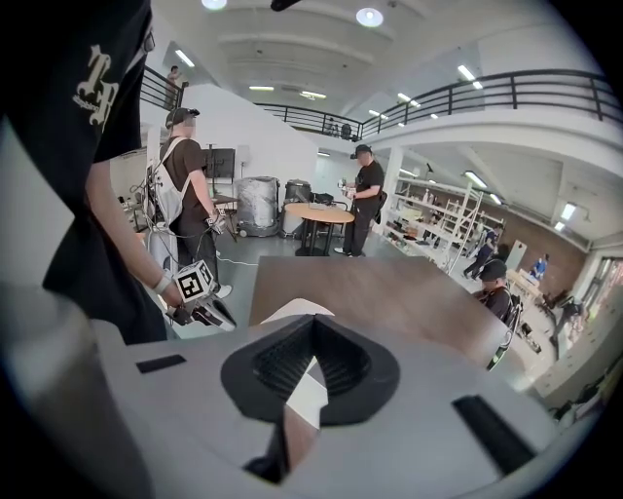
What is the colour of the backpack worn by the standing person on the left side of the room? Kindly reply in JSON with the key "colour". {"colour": "white"}
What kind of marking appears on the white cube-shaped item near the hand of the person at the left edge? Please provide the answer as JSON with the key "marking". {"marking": "black square fiducial marker pattern"}
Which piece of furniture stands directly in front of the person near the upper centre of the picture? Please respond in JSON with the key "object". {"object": "round table"}
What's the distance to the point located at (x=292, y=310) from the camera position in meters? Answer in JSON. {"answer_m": 0.444}
